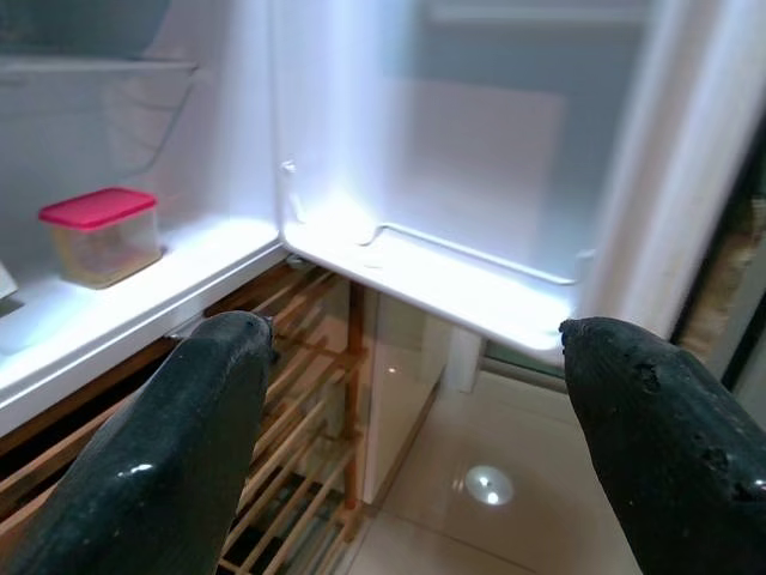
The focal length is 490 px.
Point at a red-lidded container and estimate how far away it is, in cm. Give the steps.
Pixel: (101, 234)
Edge pixels: (57, 252), (157, 221)
Span in pixels = √((157 - 57)² + (252 - 221)²) = 105 px
Physical span ≈ 9.2 cm
Depth = focal length · physical span / span in pixels = 490 · 9.2 / 105 = 42.9 cm
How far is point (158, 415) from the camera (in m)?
0.061
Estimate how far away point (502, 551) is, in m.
0.896
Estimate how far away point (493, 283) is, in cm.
43.9
